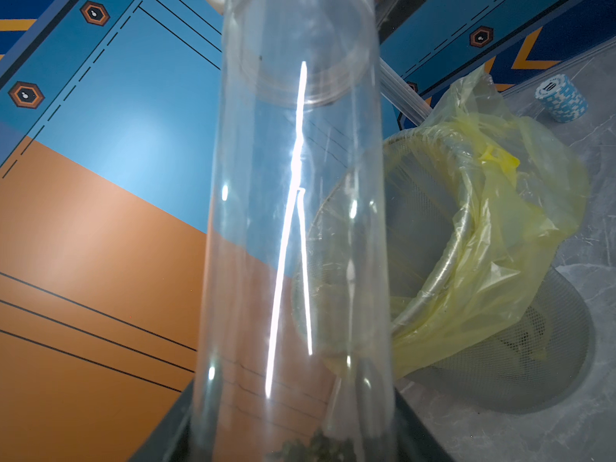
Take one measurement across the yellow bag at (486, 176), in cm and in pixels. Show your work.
Real size ≈ 22.2 cm
Endpoints: (481, 68), (494, 334)
Apparent size = √((494 - 481)² + (334 - 68)²) = 266 px
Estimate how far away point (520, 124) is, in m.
0.20
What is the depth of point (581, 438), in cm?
27.3
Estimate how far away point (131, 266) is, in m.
0.49
